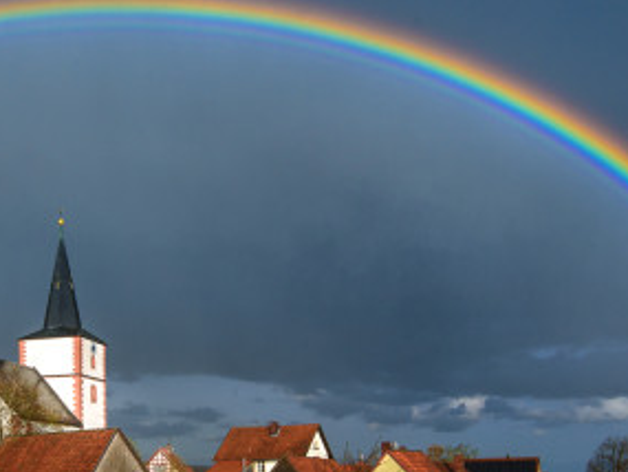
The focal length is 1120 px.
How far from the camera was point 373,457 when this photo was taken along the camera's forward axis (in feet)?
258

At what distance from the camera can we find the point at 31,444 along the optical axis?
1652 inches

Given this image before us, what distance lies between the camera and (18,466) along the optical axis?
40617mm

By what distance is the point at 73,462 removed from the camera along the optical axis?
129 ft

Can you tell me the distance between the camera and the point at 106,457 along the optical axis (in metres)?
39.3
